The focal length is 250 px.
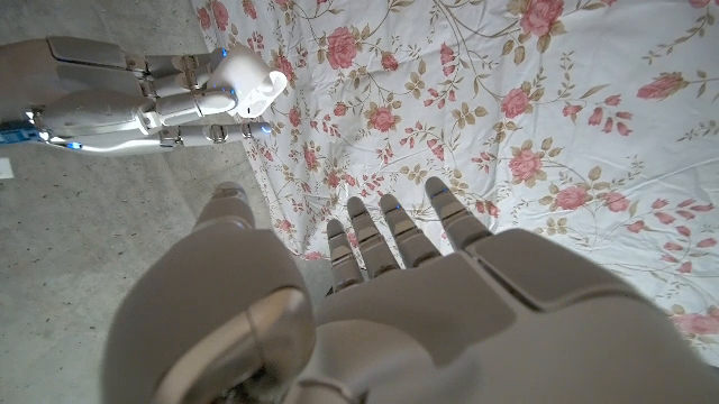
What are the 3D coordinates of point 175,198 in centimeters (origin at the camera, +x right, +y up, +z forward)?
(-59.9, 3.0, 84.3)

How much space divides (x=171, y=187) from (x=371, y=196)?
66.2cm

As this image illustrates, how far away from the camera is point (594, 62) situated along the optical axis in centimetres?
40.2

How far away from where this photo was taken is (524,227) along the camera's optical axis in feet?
1.89

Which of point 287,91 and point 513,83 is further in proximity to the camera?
point 287,91

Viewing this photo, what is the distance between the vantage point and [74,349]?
668mm

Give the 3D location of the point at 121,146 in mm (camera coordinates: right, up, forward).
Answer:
(-201, 49, 217)

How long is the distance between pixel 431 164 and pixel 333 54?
350 mm

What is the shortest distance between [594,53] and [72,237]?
116.9 centimetres

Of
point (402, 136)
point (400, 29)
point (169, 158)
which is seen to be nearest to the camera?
point (400, 29)

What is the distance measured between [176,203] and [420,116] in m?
0.82

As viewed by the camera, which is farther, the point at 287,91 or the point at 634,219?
the point at 287,91

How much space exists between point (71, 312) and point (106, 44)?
77.8 cm

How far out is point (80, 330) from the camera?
26.50 inches

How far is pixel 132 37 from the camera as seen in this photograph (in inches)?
27.80

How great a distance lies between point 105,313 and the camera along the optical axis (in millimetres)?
714

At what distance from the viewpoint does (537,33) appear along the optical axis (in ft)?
1.37

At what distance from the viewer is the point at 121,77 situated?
224mm

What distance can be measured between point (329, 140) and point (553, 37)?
520 millimetres

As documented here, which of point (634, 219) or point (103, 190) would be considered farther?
point (103, 190)

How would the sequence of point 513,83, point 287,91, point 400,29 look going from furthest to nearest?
point 287,91 → point 400,29 → point 513,83

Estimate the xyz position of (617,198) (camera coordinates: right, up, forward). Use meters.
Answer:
(0.494, 0.017, 0.468)

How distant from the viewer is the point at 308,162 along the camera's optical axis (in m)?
0.82
